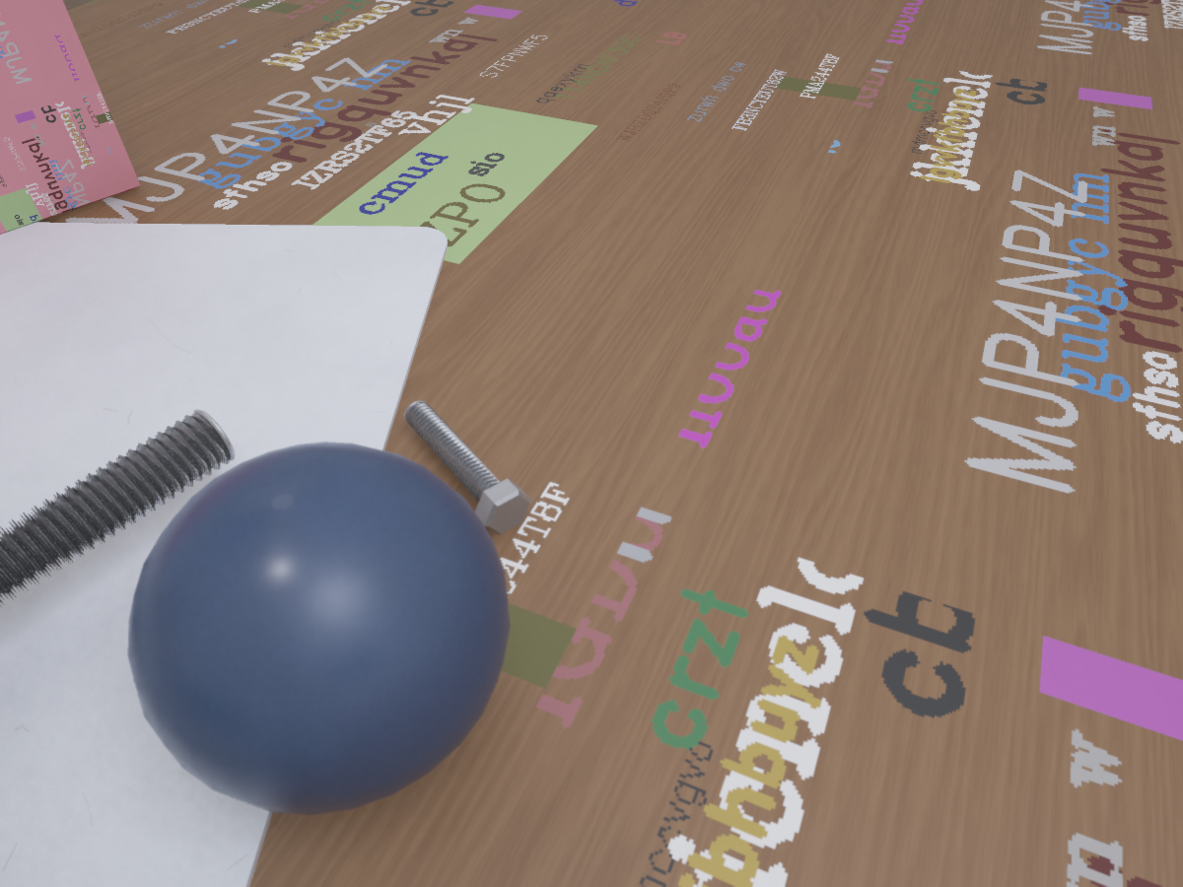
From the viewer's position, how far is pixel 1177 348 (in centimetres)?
26.7

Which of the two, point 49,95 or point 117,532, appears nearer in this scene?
point 117,532

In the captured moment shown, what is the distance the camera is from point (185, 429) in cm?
20.6

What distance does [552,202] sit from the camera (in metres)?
0.340

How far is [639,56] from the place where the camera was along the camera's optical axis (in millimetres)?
453

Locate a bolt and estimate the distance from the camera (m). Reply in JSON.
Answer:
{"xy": [479, 482], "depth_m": 0.217}

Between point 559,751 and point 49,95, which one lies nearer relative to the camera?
point 559,751

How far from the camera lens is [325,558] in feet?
0.420

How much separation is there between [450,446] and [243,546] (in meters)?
0.099

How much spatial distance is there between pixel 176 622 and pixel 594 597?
9.9cm

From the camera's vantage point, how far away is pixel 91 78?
31.7cm

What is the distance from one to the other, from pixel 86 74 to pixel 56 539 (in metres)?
0.219

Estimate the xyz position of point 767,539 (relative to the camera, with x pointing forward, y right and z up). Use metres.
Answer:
(0.214, 0.045, -0.025)

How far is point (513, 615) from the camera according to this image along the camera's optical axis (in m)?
0.198

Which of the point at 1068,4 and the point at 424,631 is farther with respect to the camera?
the point at 1068,4

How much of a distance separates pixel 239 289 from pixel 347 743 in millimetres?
213

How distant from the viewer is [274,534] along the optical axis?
12.9 centimetres

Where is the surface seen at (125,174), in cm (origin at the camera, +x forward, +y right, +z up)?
(34.3, -19.2, 11.1)
